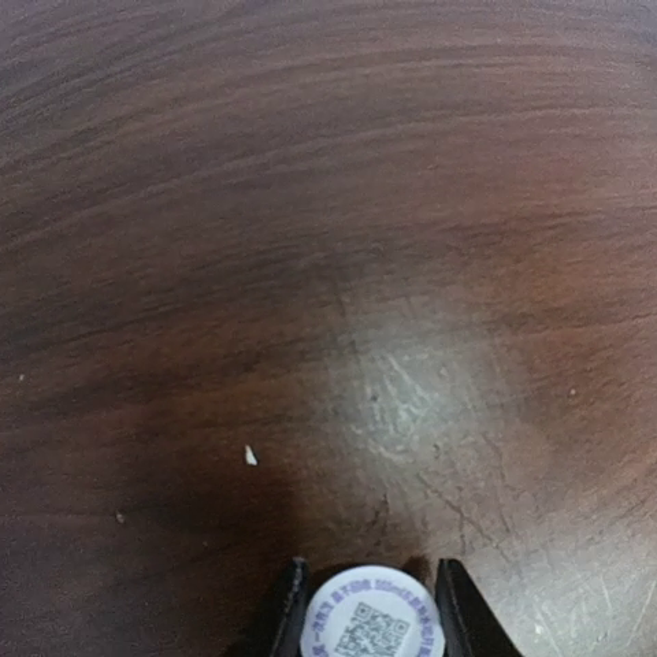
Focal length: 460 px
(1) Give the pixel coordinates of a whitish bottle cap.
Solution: (372, 628)
